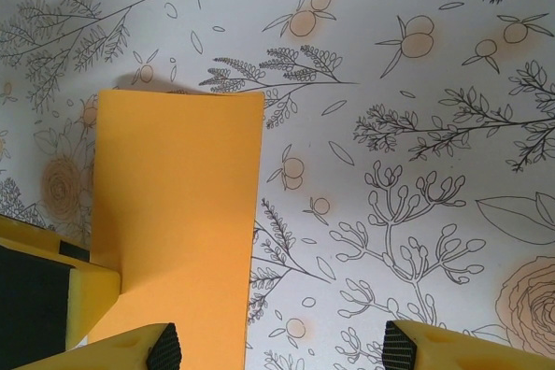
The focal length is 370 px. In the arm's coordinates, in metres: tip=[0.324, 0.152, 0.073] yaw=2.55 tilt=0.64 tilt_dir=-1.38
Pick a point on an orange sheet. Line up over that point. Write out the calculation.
Orange sheet: pixel (177, 157)
Where the gripper would land: (350, 286)
Error right in the image ≈ -0.080 m
Error up in the image ≈ 0.057 m
Image right, in the arm's axes = (cos(yaw), sin(yaw)) = (cos(2.55), sin(2.55)) = (-0.830, 0.558)
Image up, in the arm's axes = (-sin(yaw), cos(yaw)) = (-0.558, -0.830)
Move = error right · image right + error up · image up = -0.080 · (-0.830, 0.558) + 0.057 · (-0.558, -0.830) = (0.035, -0.092) m
Goal = tip + move = (0.324, 0.152) + (0.035, -0.092) = (0.359, 0.060) m
Distance to move = √(0.035² + (-0.092)²) = 0.098 m
Already lined up (within 0.02 m)? 0.098 ≥ 0.02, so no
